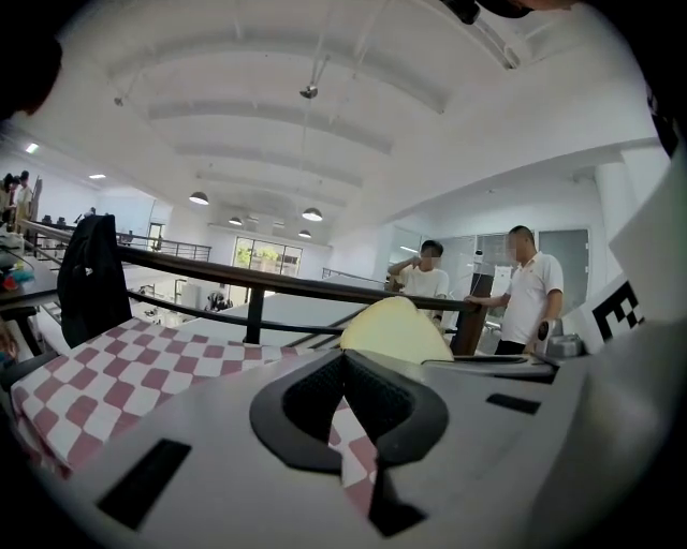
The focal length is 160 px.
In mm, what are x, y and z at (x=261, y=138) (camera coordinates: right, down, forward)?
(-1752, -2890, 2665)

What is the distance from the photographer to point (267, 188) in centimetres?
424.5

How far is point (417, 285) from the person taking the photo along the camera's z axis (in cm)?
136.7

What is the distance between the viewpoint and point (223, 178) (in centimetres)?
379.3

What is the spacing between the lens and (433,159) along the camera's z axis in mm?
1768

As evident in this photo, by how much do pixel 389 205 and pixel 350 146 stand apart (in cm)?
149.5

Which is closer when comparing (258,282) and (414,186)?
(258,282)

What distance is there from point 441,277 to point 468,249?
269.9 cm

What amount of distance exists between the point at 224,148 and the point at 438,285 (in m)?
5.090

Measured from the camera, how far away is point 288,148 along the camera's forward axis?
2983mm

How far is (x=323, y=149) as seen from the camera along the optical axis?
2958mm

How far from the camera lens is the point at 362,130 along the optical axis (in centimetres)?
237.3

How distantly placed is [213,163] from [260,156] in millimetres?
1520

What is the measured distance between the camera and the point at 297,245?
19.516ft

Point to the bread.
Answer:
(392, 330)

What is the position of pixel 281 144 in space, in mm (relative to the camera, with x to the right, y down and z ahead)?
(-1332, -2813, 2853)

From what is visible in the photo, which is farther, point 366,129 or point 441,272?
point 366,129

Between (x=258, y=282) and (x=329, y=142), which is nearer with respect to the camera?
(x=258, y=282)
